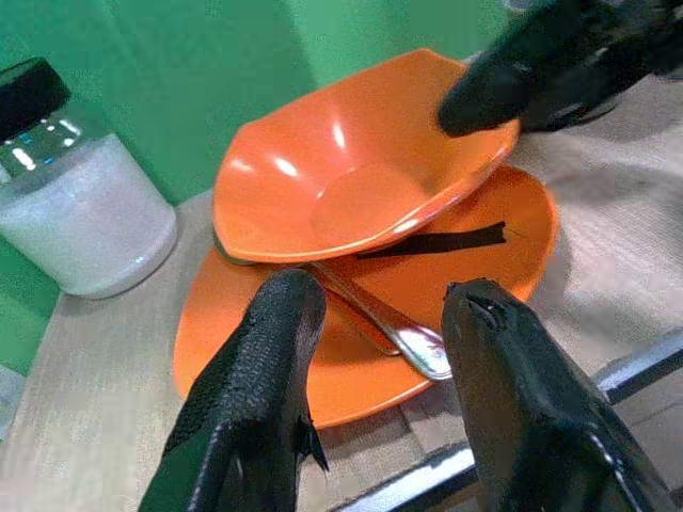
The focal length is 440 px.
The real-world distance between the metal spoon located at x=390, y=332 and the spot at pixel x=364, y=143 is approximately 16.9 centimeters.
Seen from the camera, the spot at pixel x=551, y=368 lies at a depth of 6.3 centimeters.
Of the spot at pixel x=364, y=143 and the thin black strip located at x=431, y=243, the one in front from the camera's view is the thin black strip located at x=431, y=243.
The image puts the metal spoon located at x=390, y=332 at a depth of 20.6 centimeters.
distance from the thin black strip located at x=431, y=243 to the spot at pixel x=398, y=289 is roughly 3.6 centimeters
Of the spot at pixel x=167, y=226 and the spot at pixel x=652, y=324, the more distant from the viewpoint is the spot at pixel x=167, y=226.
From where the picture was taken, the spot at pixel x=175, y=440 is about 5.9 centimeters away.
